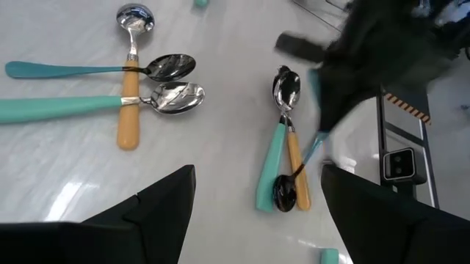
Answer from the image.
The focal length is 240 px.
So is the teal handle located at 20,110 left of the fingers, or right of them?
Left.
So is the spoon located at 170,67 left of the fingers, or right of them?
Left.
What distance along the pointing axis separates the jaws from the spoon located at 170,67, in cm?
16.9 centimeters.
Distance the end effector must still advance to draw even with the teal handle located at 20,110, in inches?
4.1 inches.
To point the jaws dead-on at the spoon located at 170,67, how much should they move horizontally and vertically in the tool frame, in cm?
8.3 centimeters to the left and 3.6 centimeters up.
